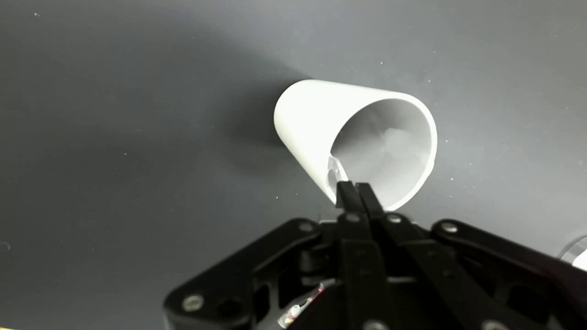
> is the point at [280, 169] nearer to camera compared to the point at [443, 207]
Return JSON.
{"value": true}
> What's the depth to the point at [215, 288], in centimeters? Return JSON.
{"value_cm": 9.0}
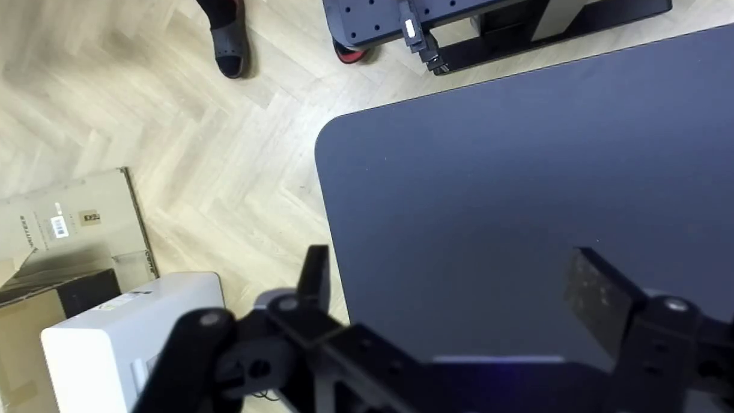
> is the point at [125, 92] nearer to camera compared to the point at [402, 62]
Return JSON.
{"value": false}
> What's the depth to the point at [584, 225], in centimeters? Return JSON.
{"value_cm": 56.2}
